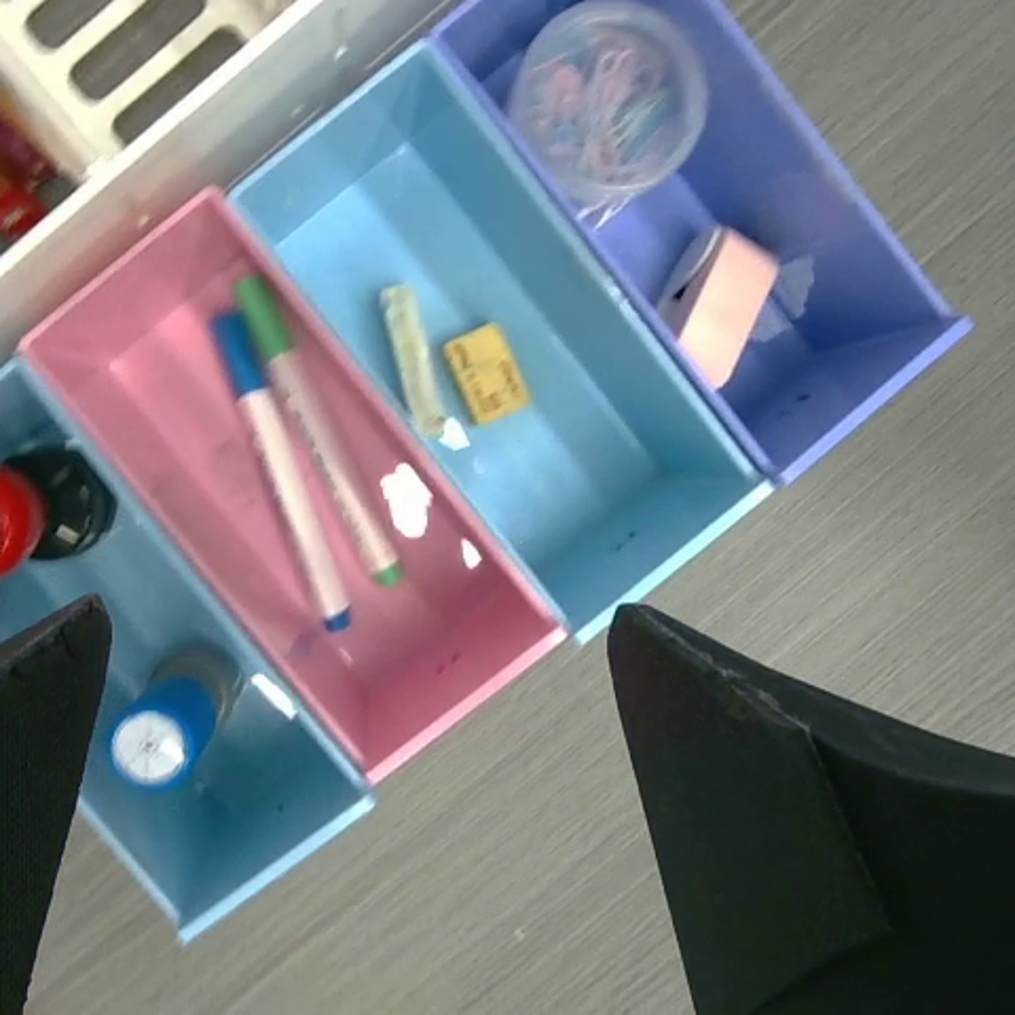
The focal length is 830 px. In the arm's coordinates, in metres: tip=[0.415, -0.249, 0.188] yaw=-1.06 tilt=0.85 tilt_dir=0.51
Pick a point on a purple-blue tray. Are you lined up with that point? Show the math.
Purple-blue tray: pixel (872, 322)
Where the gripper would land if lowered straight down: (369, 551)
Offset right in the picture: about 0.167 m
Offset up in the picture: about 0.079 m
Picture right, in the arm's axes = (cos(yaw), sin(yaw)) = (cos(-1.06), sin(-1.06)) = (0.489, -0.872)
Picture up, in the arm's axes = (-sin(yaw), cos(yaw)) = (0.872, 0.489)
Move = offset right * picture right + offset up * picture up = 0.167 * (0.489, -0.872) + 0.079 * (0.872, 0.489) = (0.151, -0.107) m
Goal = tip + move = (0.415, -0.249) + (0.151, -0.107) = (0.566, -0.356) m
Length of the move = sqrt(0.151^2 + (-0.107)^2) = 0.185 m
Lined up (within 0.02 m)? 0.185 >= 0.02, so no
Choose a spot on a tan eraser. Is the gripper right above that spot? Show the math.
Tan eraser: pixel (711, 318)
Where the gripper would land if lowered straight down: (369, 551)
Offset right in the picture: about 0.113 m
Offset up in the picture: about 0.080 m
Picture right, in the arm's axes = (cos(yaw), sin(yaw)) = (cos(-1.06), sin(-1.06)) = (0.489, -0.872)
Picture up, in the arm's axes = (-sin(yaw), cos(yaw)) = (0.872, 0.489)
Move = offset right * picture right + offset up * picture up = 0.113 * (0.489, -0.872) + 0.080 * (0.872, 0.489) = (0.125, -0.059) m
Goal = tip + move = (0.415, -0.249) + (0.125, -0.059) = (0.540, -0.308) m
Length of the move = sqrt(0.125^2 + (-0.059)^2) = 0.138 m
Lined up (within 0.02 m)? 0.138 >= 0.02, so no
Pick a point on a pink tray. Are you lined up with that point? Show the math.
Pink tray: pixel (123, 354)
Where the gripper would land if lowered straight down: (369, 551)
Offset right in the picture: about -0.091 m
Offset up in the picture: about 0.073 m
Picture right, in the arm's axes = (cos(yaw), sin(yaw)) = (cos(-1.06), sin(-1.06)) = (0.489, -0.872)
Picture up, in the arm's axes = (-sin(yaw), cos(yaw)) = (0.872, 0.489)
Move = offset right * picture right + offset up * picture up = -0.091 * (0.489, -0.872) + 0.073 * (0.872, 0.489) = (0.019, 0.115) m
Goal = tip + move = (0.415, -0.249) + (0.019, 0.115) = (0.434, -0.134) m
Length of the move = sqrt(0.019^2 + 0.115^2) = 0.117 m
Lined up (within 0.02 m)? 0.117 >= 0.02, so no
